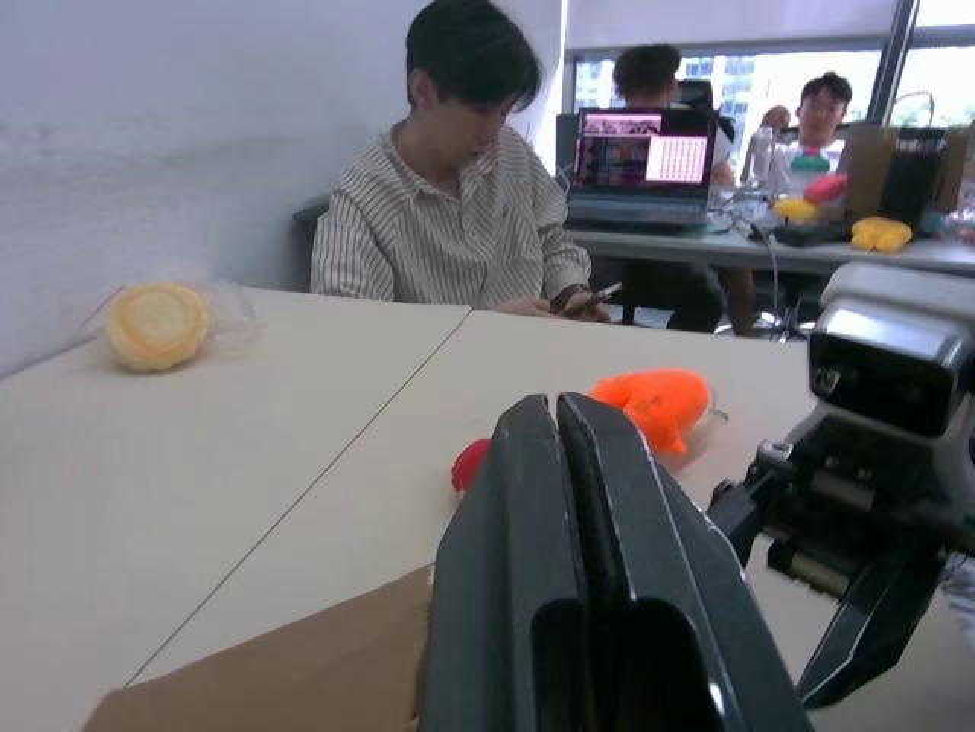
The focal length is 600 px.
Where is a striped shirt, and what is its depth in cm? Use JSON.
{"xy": [398, 240], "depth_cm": 100.7}
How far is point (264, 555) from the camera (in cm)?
38.7
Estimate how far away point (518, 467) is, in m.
0.070
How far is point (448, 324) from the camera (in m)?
0.768
